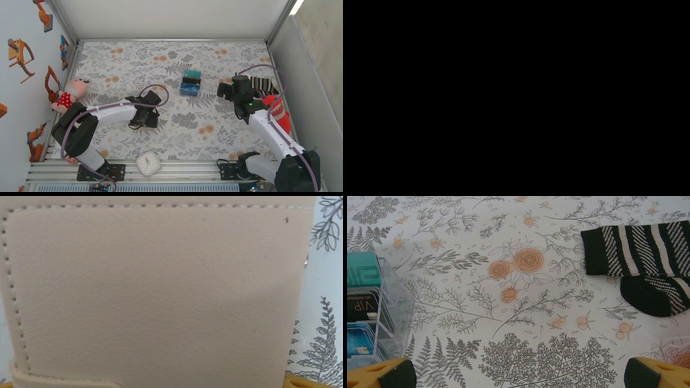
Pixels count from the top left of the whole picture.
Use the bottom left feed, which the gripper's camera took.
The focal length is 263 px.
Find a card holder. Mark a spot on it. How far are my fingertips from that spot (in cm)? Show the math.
Where the fingertips would meet: at (155, 386), depth ≈ 9.3 cm
Card holder: at (153, 302), depth ≈ 5.7 cm
Forward = object depth - fingertip depth = 5.7 - 9.3 = -3.6 cm
Right of the fingertips ≈ -0.1 cm
Down from the fingertips ≈ -3.2 cm
Straight-line distance = sqrt(forward^2 + right^2 + down^2) = sqrt((-3.6)^2 + (-0.1)^2 + (-3.2)^2) = 4.8 cm
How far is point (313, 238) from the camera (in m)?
0.081
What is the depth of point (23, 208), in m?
0.052
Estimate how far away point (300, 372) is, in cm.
9.2
